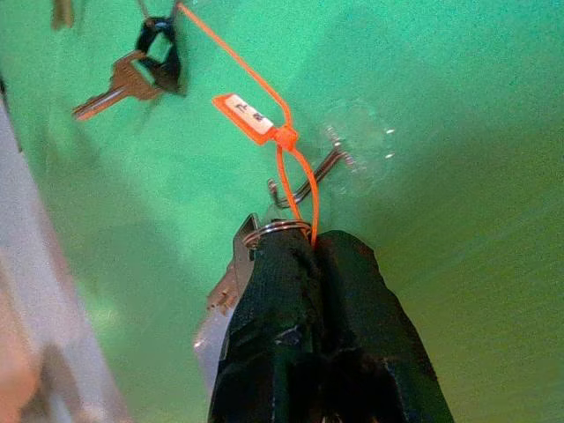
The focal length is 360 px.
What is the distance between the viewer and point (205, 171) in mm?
151

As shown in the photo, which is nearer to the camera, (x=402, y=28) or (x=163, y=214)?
(x=402, y=28)

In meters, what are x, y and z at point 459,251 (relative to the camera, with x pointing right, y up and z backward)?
(0.044, -0.011, -0.088)

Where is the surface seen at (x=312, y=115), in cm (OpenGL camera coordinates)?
(0.9, 2.8, -10.7)

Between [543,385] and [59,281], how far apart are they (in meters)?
0.405

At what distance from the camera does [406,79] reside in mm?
87

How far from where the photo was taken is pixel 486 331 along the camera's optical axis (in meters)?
0.089

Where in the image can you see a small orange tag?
(242, 117)

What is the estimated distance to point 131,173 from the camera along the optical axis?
0.199 metres

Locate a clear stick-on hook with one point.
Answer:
(328,167)

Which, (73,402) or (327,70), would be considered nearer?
(327,70)

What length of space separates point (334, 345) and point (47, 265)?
418 mm

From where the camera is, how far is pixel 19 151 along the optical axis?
1.143 ft

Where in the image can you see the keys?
(232,278)

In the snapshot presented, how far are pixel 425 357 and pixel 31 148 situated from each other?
1.217 ft

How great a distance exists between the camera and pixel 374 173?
9.8cm

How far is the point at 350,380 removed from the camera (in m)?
0.061

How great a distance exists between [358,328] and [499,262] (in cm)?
4.3

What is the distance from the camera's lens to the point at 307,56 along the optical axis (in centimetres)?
10.4

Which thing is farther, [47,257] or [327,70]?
[47,257]
